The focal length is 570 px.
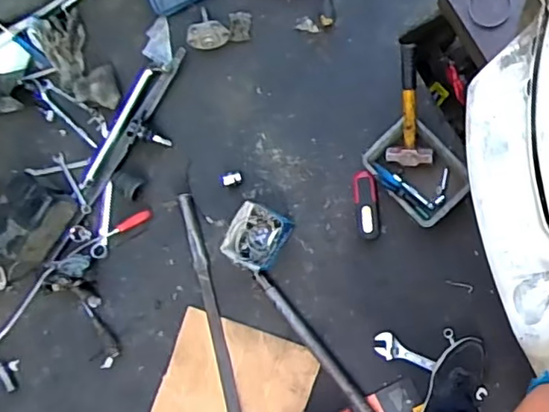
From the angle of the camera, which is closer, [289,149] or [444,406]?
[444,406]

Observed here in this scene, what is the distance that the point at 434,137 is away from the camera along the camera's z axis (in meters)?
1.388

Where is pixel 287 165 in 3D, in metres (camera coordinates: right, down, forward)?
(0.042, -0.104, 1.531)

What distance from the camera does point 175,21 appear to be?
5.354 feet

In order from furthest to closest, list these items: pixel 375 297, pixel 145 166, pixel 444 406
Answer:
pixel 145 166 → pixel 375 297 → pixel 444 406

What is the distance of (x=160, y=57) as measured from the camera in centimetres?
163.5

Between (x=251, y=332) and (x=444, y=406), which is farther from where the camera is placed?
(x=251, y=332)

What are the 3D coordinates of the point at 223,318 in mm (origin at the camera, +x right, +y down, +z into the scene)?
(-128, 300, 1546)

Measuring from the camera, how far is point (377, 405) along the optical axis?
1.417 m

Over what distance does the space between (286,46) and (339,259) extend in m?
0.579

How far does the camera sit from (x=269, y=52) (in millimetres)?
1569

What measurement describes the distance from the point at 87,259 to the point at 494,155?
1279 millimetres

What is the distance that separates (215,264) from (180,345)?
0.242 metres

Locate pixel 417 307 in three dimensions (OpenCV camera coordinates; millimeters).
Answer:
(368, 260, 1414)

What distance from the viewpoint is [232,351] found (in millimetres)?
1538

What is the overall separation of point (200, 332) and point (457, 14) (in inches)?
40.15

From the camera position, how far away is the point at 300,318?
1.473 m

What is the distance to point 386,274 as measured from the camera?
144.9cm

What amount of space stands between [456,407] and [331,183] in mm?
648

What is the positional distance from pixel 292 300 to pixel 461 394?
0.491 m

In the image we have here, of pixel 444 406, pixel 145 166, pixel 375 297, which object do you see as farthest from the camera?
pixel 145 166

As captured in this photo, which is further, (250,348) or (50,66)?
(50,66)

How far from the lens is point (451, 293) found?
138.7 cm
